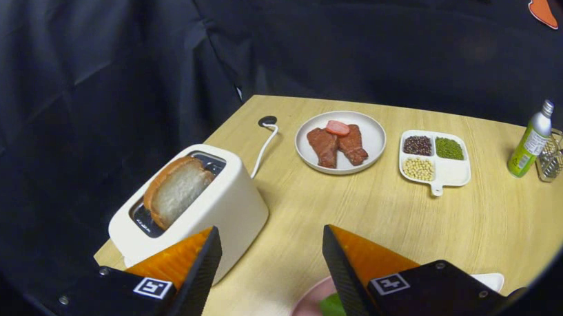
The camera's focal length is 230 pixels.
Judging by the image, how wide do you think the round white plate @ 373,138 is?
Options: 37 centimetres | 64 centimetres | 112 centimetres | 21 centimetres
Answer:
21 centimetres
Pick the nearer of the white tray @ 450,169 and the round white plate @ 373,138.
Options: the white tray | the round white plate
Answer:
the white tray
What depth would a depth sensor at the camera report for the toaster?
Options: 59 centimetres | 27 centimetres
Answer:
27 centimetres
